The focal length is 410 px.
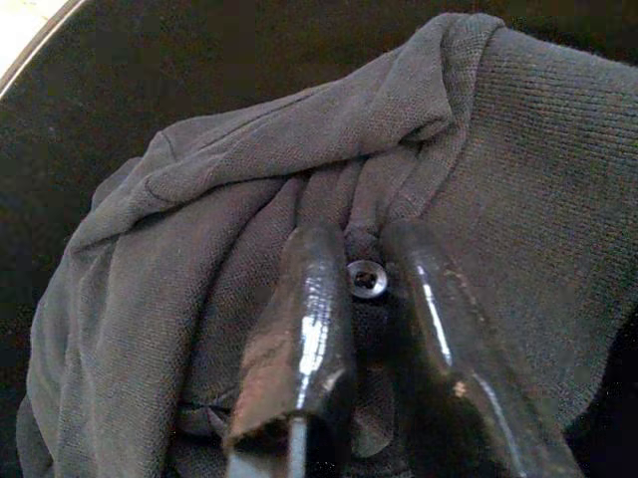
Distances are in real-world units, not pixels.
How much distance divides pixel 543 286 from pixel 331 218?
5.1cm

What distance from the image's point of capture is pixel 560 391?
3.43 inches

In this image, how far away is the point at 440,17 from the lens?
3.84 inches

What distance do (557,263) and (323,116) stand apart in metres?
0.065

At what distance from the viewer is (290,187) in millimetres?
109

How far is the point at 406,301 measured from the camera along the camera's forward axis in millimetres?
69

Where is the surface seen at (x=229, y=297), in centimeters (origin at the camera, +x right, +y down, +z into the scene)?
(-2.2, 1.6, 9.9)

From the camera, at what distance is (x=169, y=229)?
11.2 centimetres

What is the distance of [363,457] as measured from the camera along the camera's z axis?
86 millimetres

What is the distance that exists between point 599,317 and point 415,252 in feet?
0.140

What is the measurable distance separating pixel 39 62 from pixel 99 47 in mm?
26

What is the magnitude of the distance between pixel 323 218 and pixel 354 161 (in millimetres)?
17

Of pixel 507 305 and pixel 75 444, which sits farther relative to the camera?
pixel 75 444

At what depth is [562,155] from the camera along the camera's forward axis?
0.086 meters

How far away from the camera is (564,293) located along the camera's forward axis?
0.284ft

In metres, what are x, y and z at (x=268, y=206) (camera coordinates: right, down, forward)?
(-0.014, -0.007, 0.109)

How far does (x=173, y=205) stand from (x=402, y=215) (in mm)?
64

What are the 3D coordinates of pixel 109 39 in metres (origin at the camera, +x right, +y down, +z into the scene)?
(-0.098, -0.090, 0.187)

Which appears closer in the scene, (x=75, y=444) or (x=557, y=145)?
(x=557, y=145)

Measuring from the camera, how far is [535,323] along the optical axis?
0.088 metres
